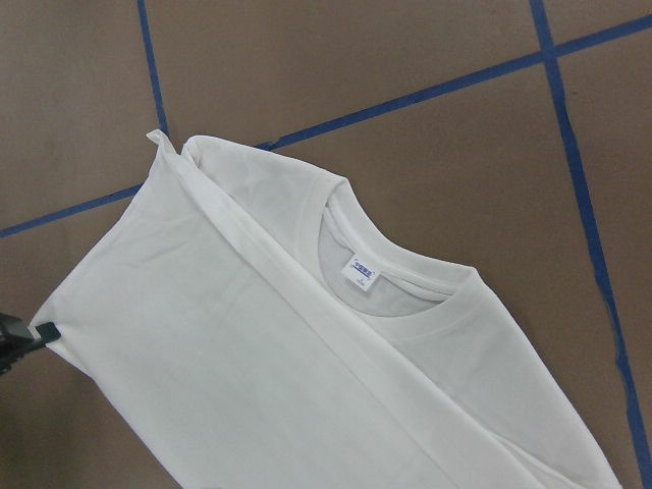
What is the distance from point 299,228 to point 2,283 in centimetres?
44.7

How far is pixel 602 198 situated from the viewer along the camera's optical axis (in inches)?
14.85

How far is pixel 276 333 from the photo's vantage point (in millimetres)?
458

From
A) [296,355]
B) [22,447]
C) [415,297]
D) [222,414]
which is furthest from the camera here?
[22,447]

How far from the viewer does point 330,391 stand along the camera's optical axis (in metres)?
0.437

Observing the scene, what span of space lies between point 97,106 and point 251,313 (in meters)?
0.330

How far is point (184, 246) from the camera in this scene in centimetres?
50.1

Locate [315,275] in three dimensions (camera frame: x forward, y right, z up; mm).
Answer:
(452, -12, -31)

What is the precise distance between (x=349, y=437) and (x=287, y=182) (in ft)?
0.810

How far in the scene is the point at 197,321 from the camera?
49.0 cm

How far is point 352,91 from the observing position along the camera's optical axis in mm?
453

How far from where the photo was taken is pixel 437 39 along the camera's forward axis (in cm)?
42.5

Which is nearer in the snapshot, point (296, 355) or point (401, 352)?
point (401, 352)

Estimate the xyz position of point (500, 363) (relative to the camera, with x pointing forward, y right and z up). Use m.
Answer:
(0.395, 0.145, -0.101)

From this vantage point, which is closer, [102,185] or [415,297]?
[415,297]

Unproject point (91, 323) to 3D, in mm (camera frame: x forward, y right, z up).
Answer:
(534, -268, -91)

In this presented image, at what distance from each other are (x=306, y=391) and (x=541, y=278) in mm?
234

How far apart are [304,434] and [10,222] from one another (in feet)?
1.592

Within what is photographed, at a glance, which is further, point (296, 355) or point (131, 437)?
point (131, 437)

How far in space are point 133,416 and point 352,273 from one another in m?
0.298

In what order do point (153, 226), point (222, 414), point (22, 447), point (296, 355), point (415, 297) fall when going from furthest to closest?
point (22, 447) > point (153, 226) > point (222, 414) > point (296, 355) > point (415, 297)

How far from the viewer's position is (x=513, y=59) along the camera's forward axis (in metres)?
0.402

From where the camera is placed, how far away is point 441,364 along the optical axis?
1.347 ft
